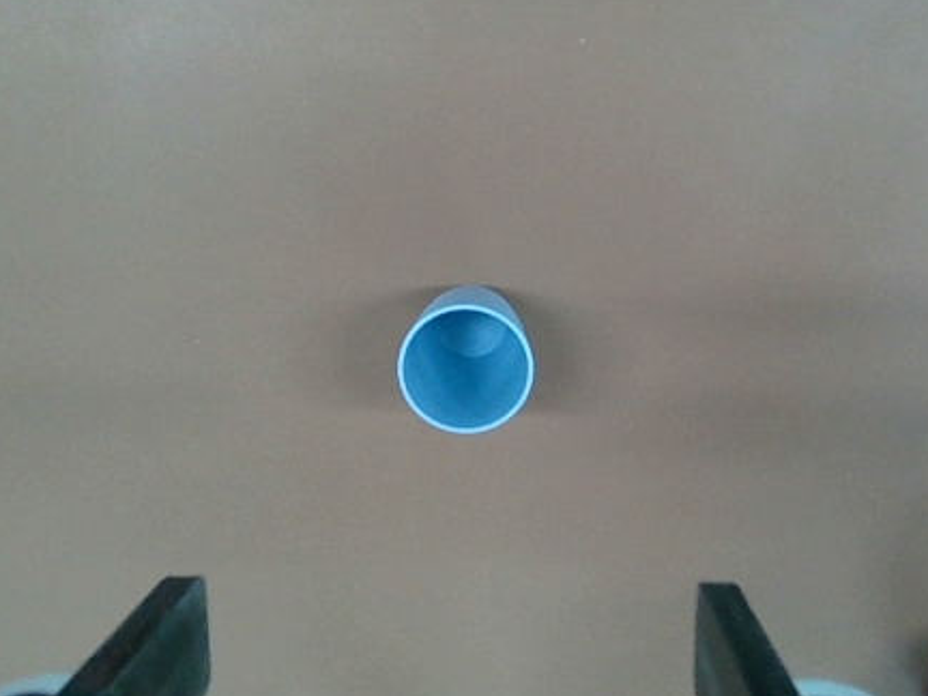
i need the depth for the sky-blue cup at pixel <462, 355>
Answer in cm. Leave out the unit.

58.3

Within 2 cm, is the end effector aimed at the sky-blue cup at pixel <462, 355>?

No

